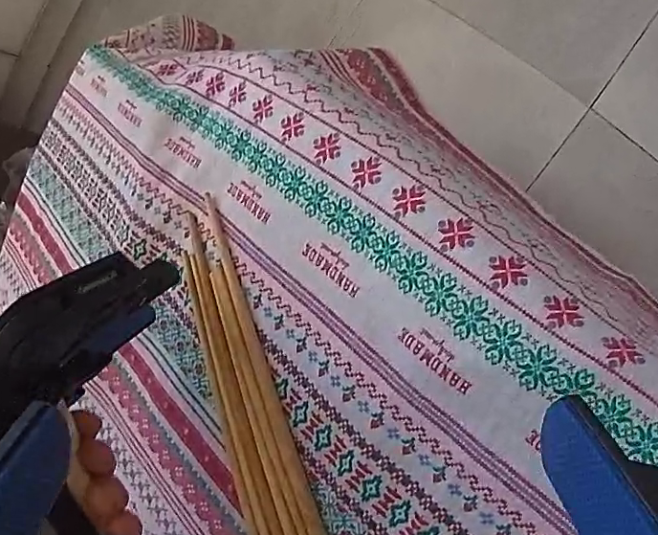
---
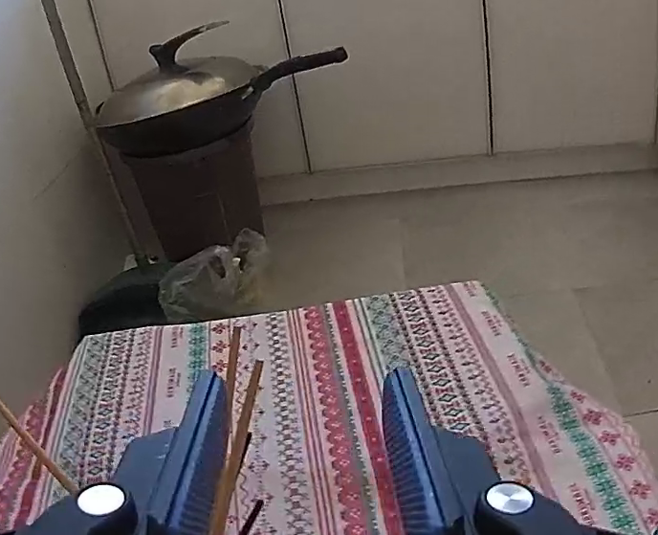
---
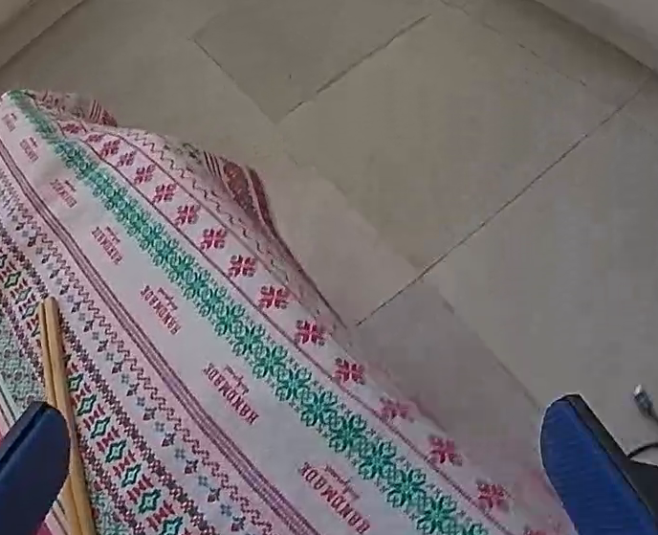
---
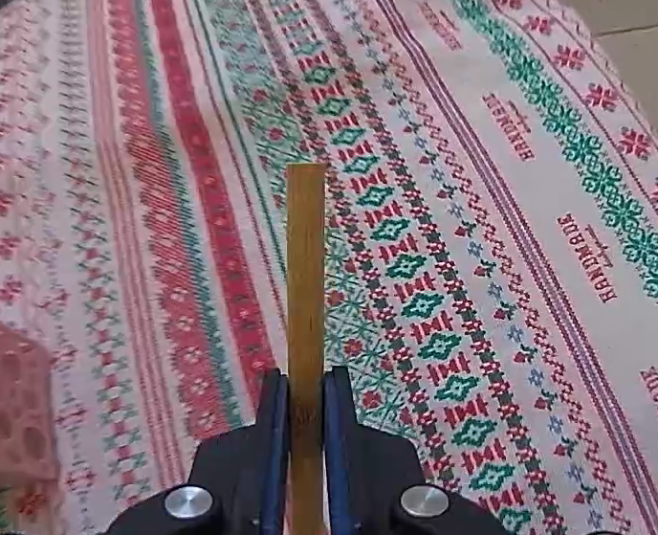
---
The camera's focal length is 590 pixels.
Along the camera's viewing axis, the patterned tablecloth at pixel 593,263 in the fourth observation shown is 22 centimeters out.
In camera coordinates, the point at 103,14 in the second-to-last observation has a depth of 106 centimeters.
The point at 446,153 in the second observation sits 128 centimeters from the camera.
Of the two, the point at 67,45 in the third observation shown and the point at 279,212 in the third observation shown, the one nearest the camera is the point at 279,212 in the third observation shown.
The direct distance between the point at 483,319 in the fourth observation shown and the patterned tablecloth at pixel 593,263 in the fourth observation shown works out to 5 centimeters.
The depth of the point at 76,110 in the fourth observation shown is 32 centimeters.
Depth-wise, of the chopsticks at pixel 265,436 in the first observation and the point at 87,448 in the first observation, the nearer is the point at 87,448 in the first observation.
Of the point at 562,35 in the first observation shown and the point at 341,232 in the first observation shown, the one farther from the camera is the point at 562,35 in the first observation shown.
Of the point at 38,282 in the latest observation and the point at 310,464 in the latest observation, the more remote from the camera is the point at 38,282 in the latest observation.
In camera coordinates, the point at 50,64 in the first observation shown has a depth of 112 centimeters.
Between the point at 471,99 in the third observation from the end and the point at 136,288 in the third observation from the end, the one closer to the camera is the point at 136,288 in the third observation from the end.
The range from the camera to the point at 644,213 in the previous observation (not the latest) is 53 centimeters.
